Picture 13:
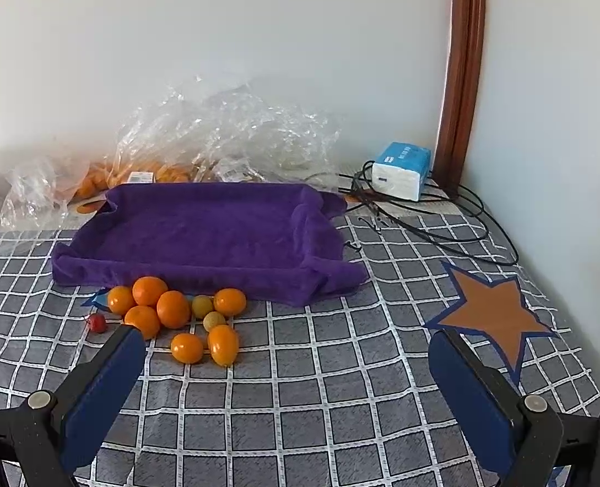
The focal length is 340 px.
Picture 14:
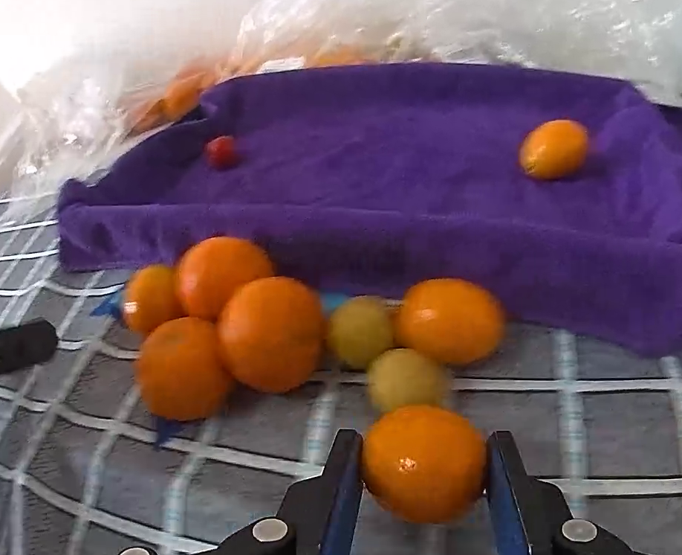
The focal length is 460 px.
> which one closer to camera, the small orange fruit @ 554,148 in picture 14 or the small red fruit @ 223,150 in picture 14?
Of the small red fruit @ 223,150 in picture 14 and the small orange fruit @ 554,148 in picture 14, the one nearer the lens is the small orange fruit.
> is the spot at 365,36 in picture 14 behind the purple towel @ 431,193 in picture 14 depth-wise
yes
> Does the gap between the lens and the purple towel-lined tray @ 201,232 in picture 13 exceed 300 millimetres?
yes
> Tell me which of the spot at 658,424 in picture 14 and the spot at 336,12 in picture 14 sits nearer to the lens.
Out of the spot at 658,424 in picture 14 and the spot at 336,12 in picture 14, closest to the camera is the spot at 658,424 in picture 14.
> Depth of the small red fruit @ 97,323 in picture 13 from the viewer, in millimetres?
The z-distance from the camera to the small red fruit @ 97,323 in picture 13 is 321 millimetres.
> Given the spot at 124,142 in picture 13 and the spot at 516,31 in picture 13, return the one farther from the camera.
Of the two, the spot at 124,142 in picture 13 and the spot at 516,31 in picture 13, the farther is the spot at 124,142 in picture 13.
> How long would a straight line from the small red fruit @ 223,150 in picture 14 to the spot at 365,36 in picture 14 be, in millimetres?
The actual distance between the small red fruit @ 223,150 in picture 14 and the spot at 365,36 in picture 14 is close to 210 millimetres.
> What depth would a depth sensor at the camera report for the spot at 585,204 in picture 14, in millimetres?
The estimated depth of the spot at 585,204 in picture 14 from the camera is 207 millimetres.
